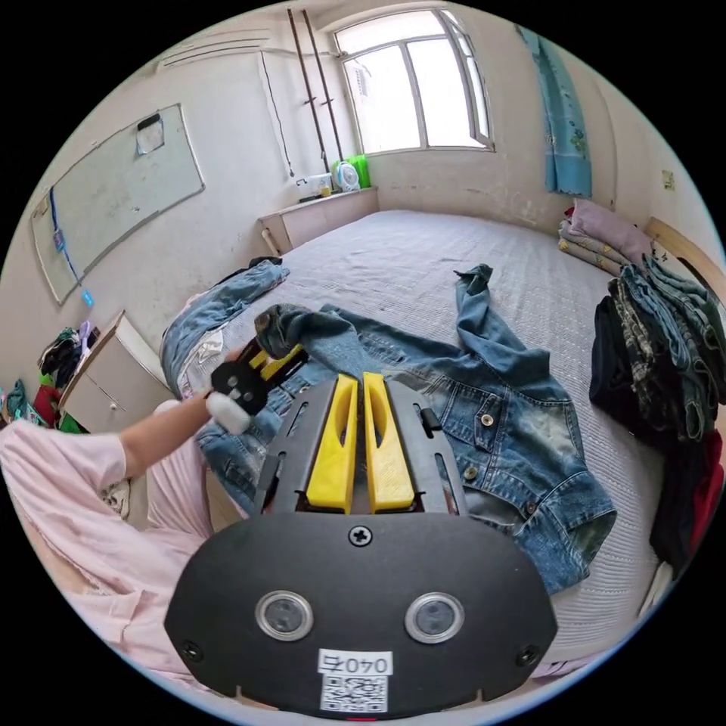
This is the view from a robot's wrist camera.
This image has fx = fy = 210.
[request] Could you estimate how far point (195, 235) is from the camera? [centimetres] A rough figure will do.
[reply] 106 cm.
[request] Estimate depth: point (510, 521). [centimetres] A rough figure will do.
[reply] 22 cm.
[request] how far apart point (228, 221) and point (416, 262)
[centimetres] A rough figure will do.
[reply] 150 cm.
